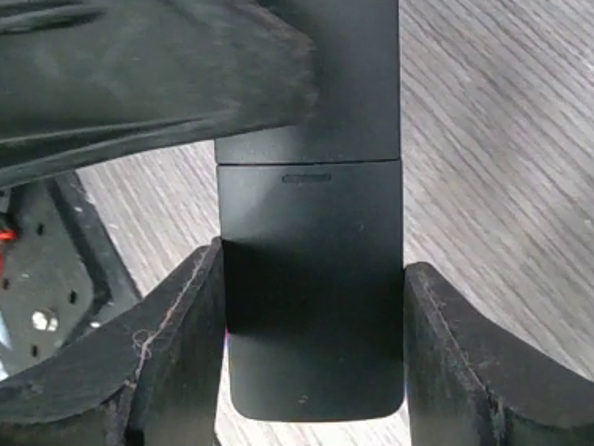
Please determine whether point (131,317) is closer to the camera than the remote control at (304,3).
Yes
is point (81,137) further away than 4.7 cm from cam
Yes
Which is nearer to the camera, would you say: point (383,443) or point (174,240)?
Point (383,443)
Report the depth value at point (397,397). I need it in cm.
14.7 cm
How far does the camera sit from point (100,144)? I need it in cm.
11.2 cm
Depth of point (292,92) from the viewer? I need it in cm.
11.3 cm
